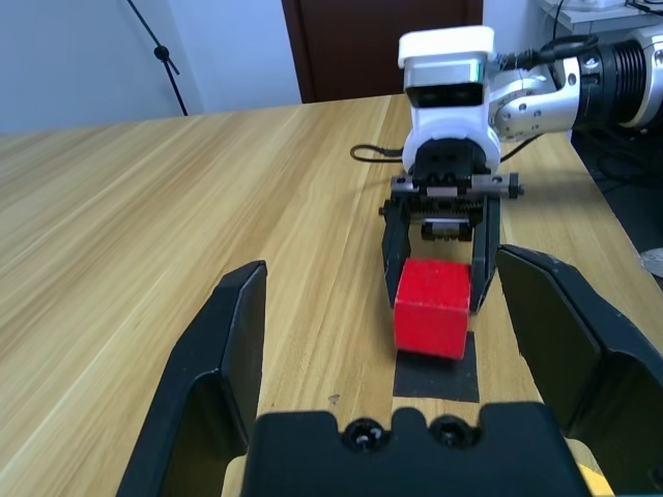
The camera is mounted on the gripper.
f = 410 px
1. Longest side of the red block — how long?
Roughly 58 millimeters
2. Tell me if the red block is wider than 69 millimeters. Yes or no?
No
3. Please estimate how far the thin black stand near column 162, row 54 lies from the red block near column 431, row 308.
Roughly 1914 millimeters
